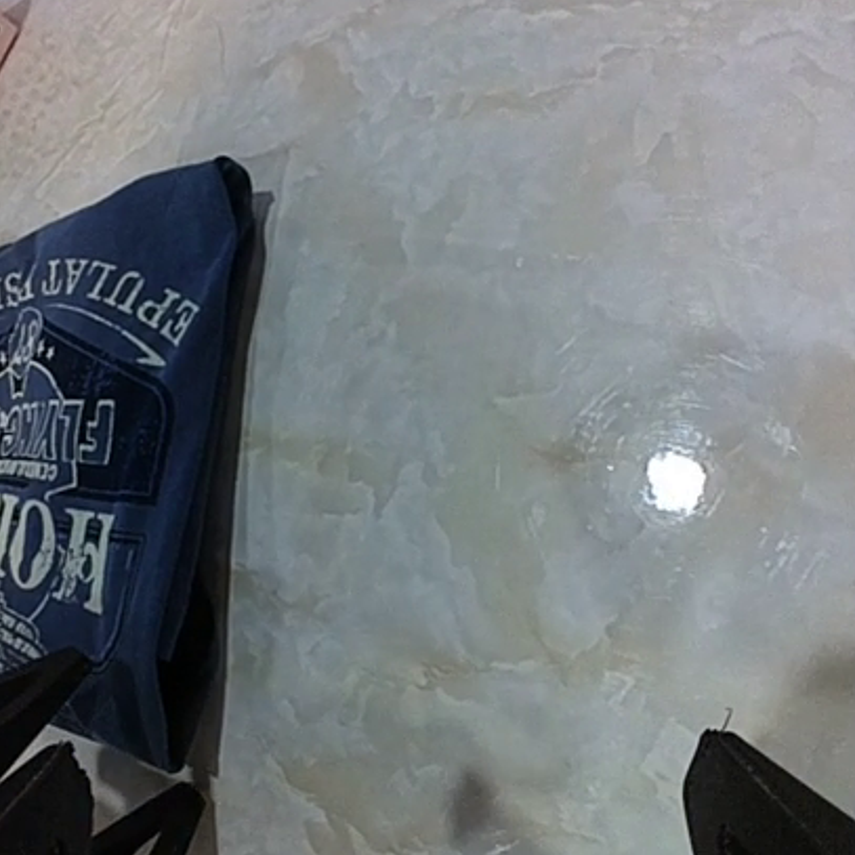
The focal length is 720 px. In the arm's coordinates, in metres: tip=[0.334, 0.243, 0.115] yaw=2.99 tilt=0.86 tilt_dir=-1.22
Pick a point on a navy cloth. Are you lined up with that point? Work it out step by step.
Navy cloth: pixel (64, 353)
Going straight down, the gripper lands at: (579, 709)
Gap right in the picture ≈ -0.195 m
Gap up in the picture ≈ 0.137 m
Picture right, in the arm's axes = (cos(yaw), sin(yaw)) = (cos(2.99), sin(2.99)) = (-0.989, 0.151)
Picture up, in the arm's axes = (-sin(yaw), cos(yaw)) = (-0.151, -0.989)
Move = gap right × picture right + gap up × picture up = -0.195 × (-0.989, 0.151) + 0.137 × (-0.151, -0.989) = (0.172, -0.165) m
Goal = tip + move = (0.334, 0.243) + (0.172, -0.165) = (0.506, 0.078) m
Length of the move = √(0.172² + (-0.165)²) = 0.238 m
Lined up (within 0.02 m)? 0.238 ≥ 0.02, so no
